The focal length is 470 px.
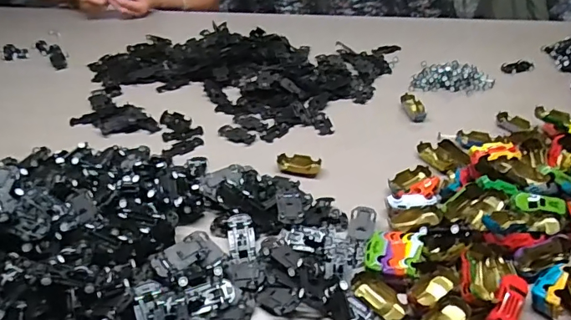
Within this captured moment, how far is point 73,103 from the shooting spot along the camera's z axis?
2.823ft

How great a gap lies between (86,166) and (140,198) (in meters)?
0.134

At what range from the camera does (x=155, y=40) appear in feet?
3.531

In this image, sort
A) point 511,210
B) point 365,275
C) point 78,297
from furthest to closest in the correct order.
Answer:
1. point 511,210
2. point 365,275
3. point 78,297

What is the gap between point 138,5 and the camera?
3.950ft

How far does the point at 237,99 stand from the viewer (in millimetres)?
838

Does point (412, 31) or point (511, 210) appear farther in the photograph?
point (412, 31)

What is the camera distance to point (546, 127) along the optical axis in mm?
682

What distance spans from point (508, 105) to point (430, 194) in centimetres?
29.2

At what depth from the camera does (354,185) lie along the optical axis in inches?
25.39

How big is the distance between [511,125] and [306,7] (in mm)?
1805

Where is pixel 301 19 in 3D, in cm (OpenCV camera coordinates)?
(3.4, -29.5, 98.5)

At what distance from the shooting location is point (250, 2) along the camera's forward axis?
2348 millimetres

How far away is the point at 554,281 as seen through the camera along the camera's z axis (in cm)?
46.8

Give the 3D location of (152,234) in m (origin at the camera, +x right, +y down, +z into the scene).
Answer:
(-0.148, 0.083, 0.524)

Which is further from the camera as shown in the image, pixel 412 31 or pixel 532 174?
pixel 412 31

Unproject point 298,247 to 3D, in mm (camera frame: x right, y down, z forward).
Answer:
(15, 103, 547)

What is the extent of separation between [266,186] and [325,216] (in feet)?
0.296

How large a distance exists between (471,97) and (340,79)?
23.6cm

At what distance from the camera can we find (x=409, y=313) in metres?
0.475

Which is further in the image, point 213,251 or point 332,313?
point 213,251

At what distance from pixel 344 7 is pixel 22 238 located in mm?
2034

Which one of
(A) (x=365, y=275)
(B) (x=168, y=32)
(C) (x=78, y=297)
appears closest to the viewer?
(C) (x=78, y=297)
